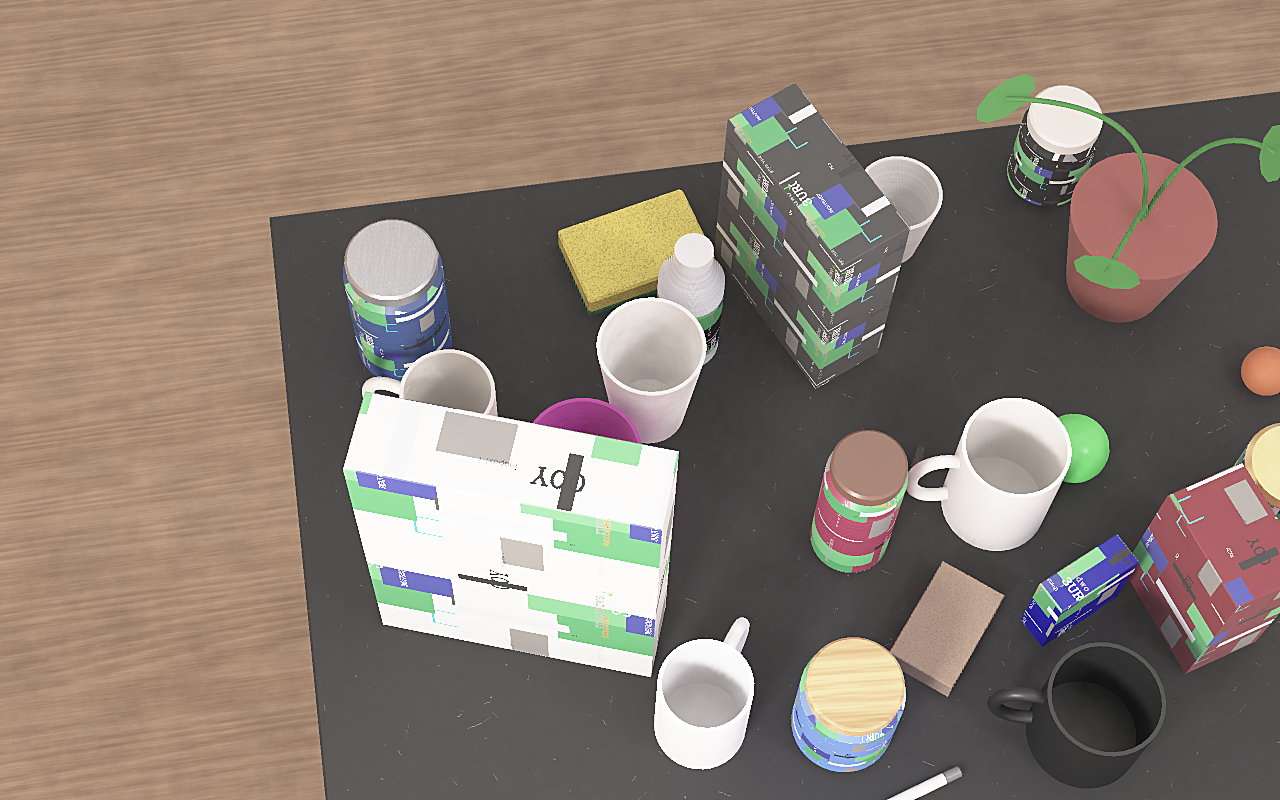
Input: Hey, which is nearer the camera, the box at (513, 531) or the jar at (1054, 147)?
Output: the box
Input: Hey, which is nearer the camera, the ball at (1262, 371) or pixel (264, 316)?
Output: the ball at (1262, 371)
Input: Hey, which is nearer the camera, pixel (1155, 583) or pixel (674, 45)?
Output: pixel (1155, 583)
